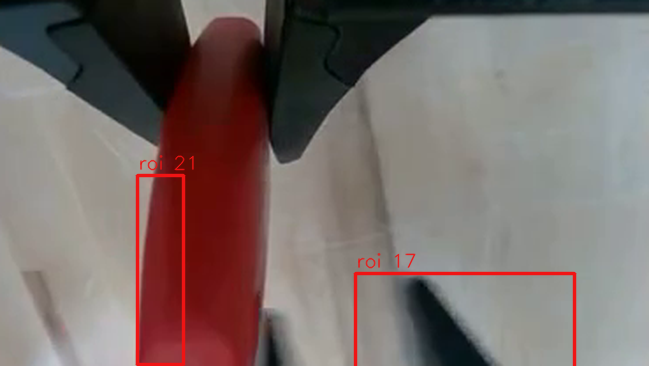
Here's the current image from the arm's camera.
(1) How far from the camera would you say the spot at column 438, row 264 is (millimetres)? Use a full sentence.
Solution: Along the camera's viewing axis, the spot at column 438, row 264 is 167 mm out.
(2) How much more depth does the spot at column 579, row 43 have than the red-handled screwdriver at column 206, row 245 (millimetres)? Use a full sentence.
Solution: Relative to the red-handled screwdriver at column 206, row 245, the spot at column 579, row 43 is further back by 74 mm.
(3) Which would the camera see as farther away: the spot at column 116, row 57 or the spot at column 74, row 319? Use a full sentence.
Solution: Of the spot at column 116, row 57 and the spot at column 74, row 319, the one sitting further away is the spot at column 74, row 319.
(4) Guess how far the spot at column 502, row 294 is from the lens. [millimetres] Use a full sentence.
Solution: The range from the camera to the spot at column 502, row 294 is 165 mm.
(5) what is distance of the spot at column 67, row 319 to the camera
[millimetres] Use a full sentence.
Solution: The estimated depth of the spot at column 67, row 319 from the camera is 219 mm.
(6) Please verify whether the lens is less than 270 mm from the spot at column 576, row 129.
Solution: Yes.
